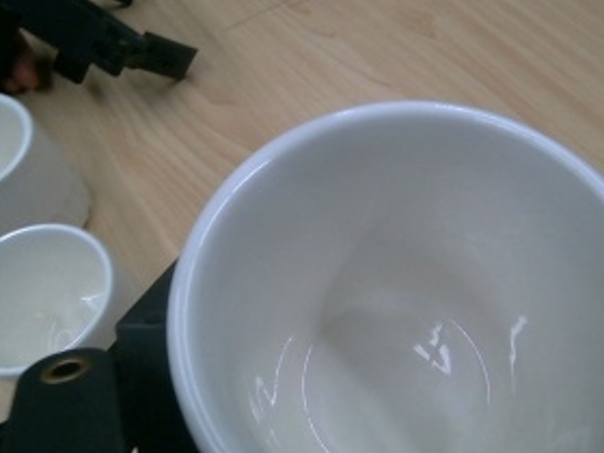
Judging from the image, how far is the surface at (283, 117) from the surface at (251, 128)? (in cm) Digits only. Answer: 2.3
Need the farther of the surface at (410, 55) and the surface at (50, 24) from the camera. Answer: surface at (410, 55)
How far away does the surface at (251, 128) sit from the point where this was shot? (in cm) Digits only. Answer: 32.2
